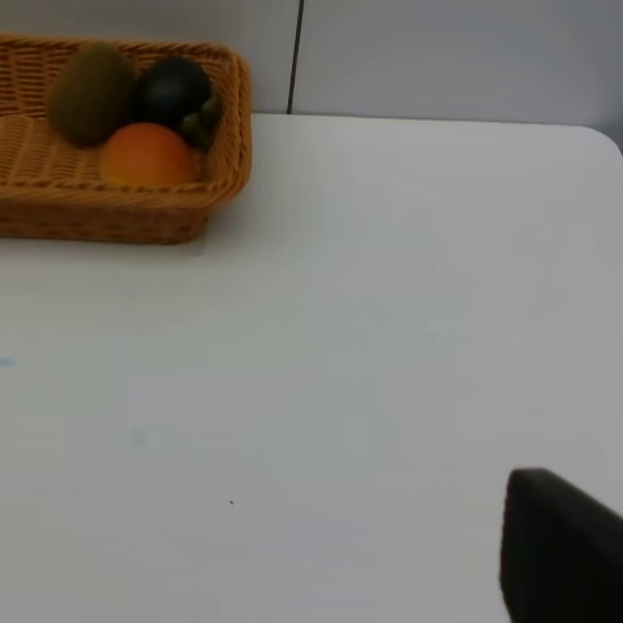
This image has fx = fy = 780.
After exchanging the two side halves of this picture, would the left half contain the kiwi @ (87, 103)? no
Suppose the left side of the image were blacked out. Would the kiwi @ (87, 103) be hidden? yes
